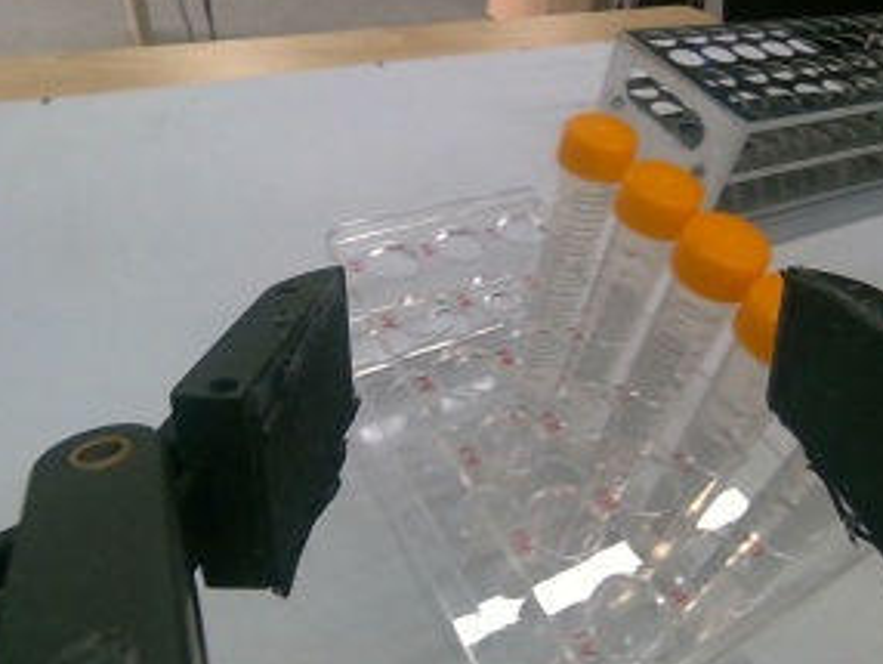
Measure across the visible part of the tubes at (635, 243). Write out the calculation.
Actual size ≈ 6.2 cm
Edges: (570, 372), (675, 165)
Size in pixels = √((675 − 570)² + (372 − 165)²) = 232 px
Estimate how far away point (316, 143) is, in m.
0.377
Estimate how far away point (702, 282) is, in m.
0.151
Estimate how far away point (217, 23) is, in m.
2.060
